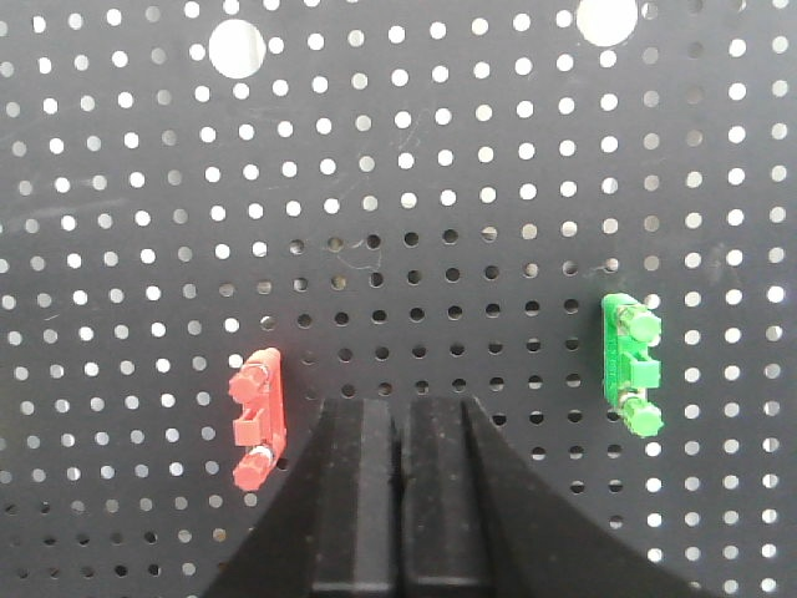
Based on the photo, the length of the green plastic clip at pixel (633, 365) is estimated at 5.3 centimetres.
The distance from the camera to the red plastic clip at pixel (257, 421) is 23.6 centimetres.
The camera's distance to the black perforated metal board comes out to 25.7 centimetres.
